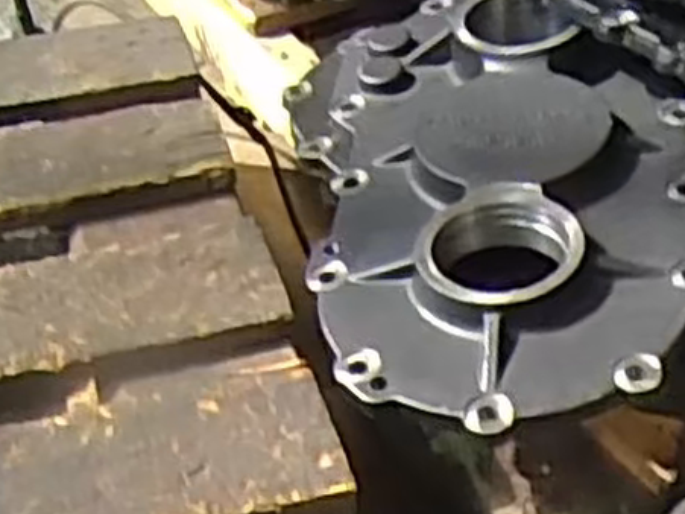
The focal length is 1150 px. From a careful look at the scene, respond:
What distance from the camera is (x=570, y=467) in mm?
729

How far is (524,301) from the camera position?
585mm

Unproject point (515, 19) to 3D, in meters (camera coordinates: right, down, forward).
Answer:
(0.113, -0.156, 0.772)

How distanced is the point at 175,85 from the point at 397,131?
0.541 feet

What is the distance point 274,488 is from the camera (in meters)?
0.54

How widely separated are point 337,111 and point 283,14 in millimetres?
208

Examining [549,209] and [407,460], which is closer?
[549,209]

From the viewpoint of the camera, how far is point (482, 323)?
0.59 m

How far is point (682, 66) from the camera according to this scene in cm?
66.2

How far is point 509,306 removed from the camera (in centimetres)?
58.8

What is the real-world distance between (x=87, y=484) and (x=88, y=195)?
9.13 inches

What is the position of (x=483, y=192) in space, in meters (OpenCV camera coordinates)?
(0.078, -0.036, 0.651)

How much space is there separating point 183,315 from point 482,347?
0.17m

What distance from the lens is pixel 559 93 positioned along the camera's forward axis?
70.9 centimetres

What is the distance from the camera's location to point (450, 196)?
65.7 centimetres

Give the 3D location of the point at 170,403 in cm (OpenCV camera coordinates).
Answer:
(-8.7, 7.5, 57.9)

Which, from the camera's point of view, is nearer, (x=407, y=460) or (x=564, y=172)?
(x=564, y=172)

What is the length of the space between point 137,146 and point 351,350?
231mm

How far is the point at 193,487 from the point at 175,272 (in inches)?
6.29

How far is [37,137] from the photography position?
0.75 m

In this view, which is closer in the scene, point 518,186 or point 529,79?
point 518,186
